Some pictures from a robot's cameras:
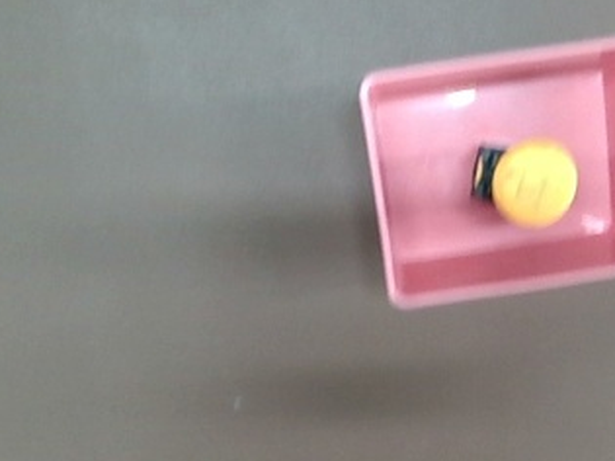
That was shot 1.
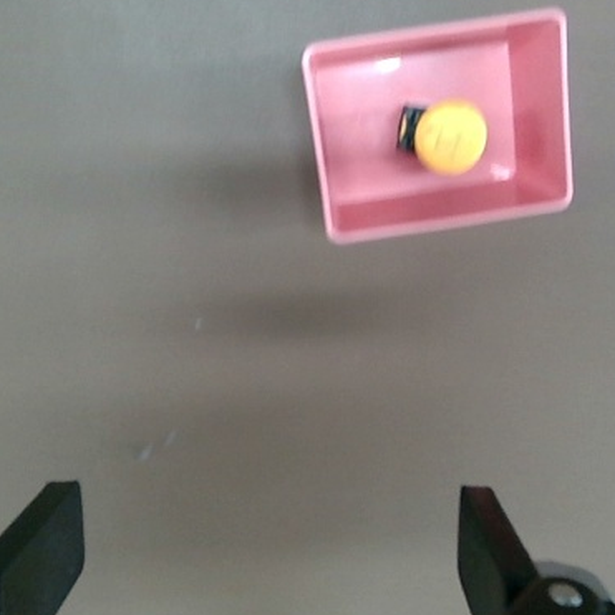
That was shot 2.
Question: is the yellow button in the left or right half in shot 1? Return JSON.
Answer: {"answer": "right"}

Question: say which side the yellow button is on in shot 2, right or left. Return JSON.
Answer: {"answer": "right"}

